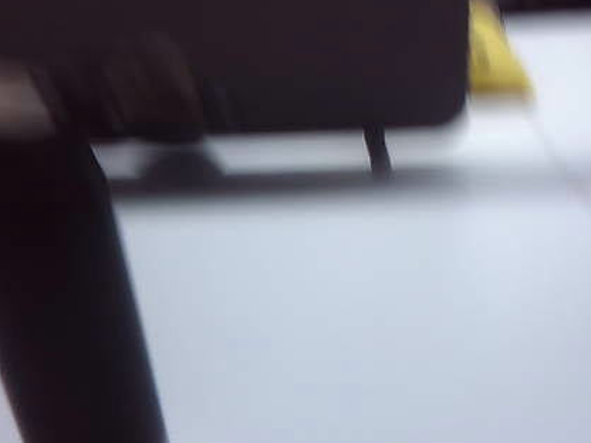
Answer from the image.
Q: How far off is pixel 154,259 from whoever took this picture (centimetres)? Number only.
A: 60.8
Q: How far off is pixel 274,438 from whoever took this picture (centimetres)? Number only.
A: 38.6
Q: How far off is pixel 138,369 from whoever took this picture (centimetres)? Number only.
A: 29.9
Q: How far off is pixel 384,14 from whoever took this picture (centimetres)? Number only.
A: 66.1
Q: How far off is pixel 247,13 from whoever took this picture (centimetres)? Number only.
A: 67.7
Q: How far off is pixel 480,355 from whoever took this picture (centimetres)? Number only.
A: 43.5
